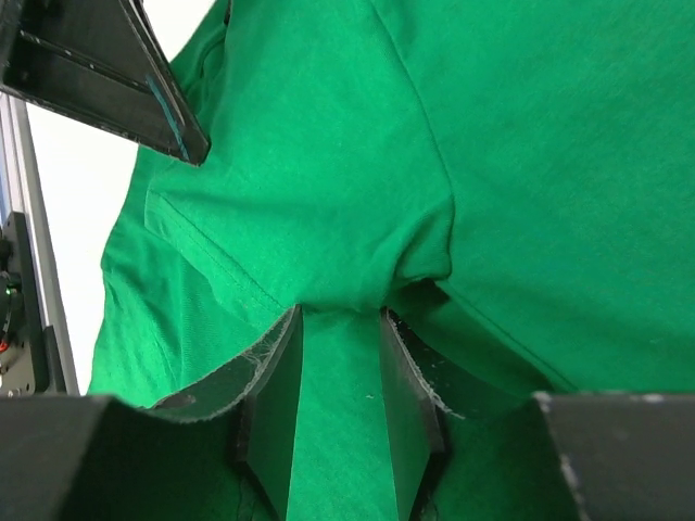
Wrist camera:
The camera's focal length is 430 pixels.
The green cloth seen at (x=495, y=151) is to the right of the end effector, true? Answer yes or no. Answer: yes
How far ahead along the tool axis is the green cloth from the TCP? I need it in mm. Roughly is fine. Answer: 33 millimetres
